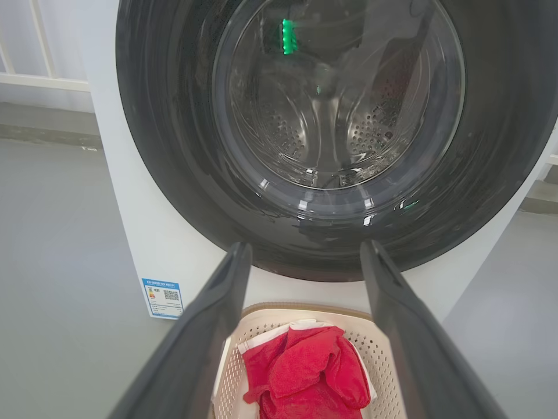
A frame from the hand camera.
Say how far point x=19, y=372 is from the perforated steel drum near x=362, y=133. about 73.6 cm
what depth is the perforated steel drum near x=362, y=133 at about 38.3 cm
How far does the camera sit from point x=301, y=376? about 41.5 cm
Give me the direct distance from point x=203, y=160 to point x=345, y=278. about 27.3 cm
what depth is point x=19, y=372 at about 52.3 cm
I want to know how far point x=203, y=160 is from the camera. about 37.9 cm
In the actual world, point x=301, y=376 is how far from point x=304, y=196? about 27.6 cm
